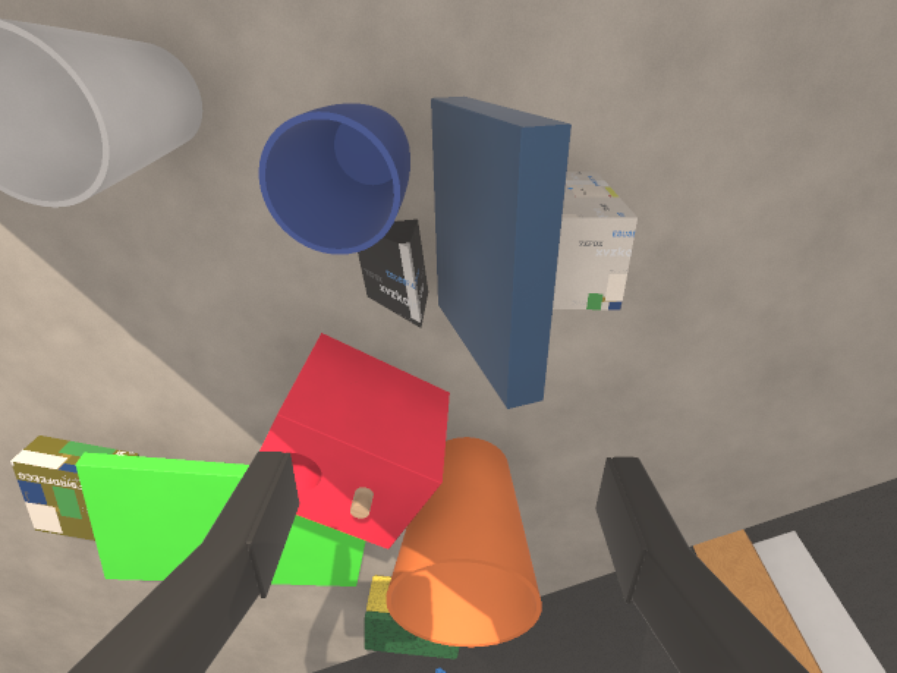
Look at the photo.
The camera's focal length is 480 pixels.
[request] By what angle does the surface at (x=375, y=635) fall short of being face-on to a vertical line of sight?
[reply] 0 deg
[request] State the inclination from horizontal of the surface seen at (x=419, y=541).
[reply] 82 deg
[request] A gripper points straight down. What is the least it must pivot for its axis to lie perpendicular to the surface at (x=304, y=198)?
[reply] 87 deg
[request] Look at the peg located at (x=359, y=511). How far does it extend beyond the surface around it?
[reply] 1.2 cm
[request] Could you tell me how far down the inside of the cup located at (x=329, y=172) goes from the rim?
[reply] 7.6 cm
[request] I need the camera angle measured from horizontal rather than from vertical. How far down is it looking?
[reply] 58 deg
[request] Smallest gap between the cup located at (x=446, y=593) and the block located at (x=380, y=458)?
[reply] 0.5 cm
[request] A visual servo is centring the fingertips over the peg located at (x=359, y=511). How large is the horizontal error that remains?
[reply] 12.5 cm
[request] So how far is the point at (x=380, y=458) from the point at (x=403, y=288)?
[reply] 9.1 cm
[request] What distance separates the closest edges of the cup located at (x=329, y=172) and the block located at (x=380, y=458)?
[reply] 9.5 cm
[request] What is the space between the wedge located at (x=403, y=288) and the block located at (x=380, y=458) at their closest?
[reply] 3.9 cm
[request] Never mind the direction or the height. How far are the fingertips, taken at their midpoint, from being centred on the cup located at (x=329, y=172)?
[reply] 7.7 cm
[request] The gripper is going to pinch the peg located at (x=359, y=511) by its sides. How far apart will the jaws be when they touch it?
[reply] 1.0 cm
